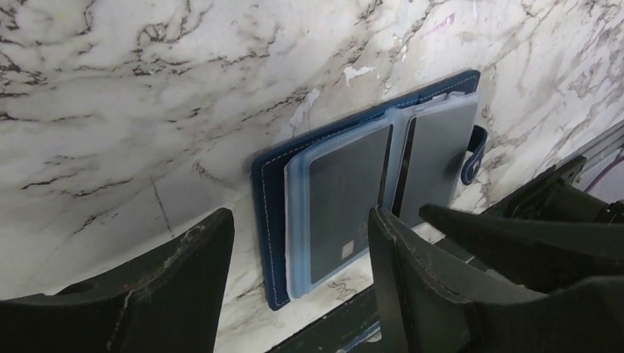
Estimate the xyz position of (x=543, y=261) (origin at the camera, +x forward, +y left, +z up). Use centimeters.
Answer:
(17.9, -11.1, -4.1)

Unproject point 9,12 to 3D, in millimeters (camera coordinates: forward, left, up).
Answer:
(90, 72, 39)

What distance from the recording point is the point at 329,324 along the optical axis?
28.3cm

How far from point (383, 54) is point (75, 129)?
0.419 feet

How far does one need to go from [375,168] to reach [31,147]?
0.471ft

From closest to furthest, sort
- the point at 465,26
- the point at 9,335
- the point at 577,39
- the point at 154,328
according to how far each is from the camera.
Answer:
the point at 9,335, the point at 154,328, the point at 465,26, the point at 577,39

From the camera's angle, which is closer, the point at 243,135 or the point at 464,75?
the point at 243,135

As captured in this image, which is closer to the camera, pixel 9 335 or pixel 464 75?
pixel 9 335

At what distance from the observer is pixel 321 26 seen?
14.6 centimetres

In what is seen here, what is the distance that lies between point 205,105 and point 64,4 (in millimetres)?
49

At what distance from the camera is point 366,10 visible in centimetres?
15.6

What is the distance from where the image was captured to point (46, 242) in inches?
4.85

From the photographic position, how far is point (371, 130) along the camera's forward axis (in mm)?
180

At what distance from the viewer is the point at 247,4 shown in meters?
0.12

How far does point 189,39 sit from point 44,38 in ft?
0.12

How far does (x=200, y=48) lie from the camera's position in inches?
4.80

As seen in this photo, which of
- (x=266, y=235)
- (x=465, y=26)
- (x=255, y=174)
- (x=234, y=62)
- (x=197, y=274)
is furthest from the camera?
(x=465, y=26)

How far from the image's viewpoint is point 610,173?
0.68 m

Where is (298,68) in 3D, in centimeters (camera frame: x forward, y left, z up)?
(15.0, 0.5, 4.3)

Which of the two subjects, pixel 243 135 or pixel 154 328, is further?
pixel 243 135

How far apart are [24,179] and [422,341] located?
115 millimetres

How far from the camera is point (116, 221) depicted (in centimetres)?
13.4

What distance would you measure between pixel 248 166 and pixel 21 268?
0.271 ft
